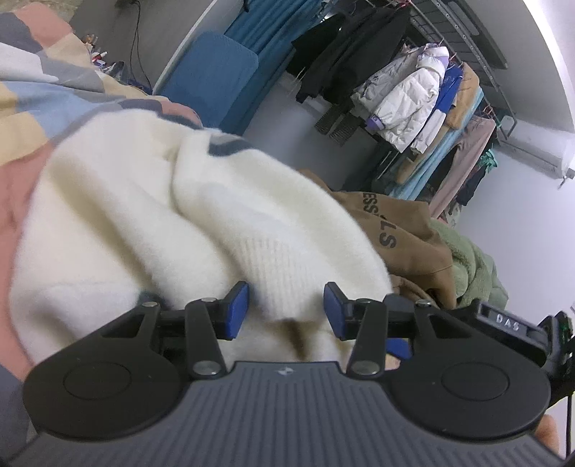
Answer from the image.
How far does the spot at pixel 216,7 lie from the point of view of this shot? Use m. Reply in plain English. The depth of the spot at pixel 216,7 is 1.10 metres.
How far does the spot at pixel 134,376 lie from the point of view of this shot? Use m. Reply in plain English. The depth of the spot at pixel 134,376 is 0.05 metres.
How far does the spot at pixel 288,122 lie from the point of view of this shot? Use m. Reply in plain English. The depth of the spot at pixel 288,122 is 2.28 metres.
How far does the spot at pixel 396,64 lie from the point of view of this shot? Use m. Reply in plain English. The depth of the spot at pixel 396,64 is 1.52 metres.
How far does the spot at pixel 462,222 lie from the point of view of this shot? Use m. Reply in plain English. The depth of the spot at pixel 462,222 is 2.18 metres.
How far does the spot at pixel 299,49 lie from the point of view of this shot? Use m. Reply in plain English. The depth of the spot at pixel 299,49 is 1.66 metres.
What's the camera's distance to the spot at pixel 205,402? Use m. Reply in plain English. Seen from the camera, the spot at pixel 205,402 lies at a depth of 0.05 metres.
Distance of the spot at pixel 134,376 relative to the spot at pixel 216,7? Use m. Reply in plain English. Between the spot at pixel 216,7 and the spot at pixel 134,376, the distance is 1.68 metres.
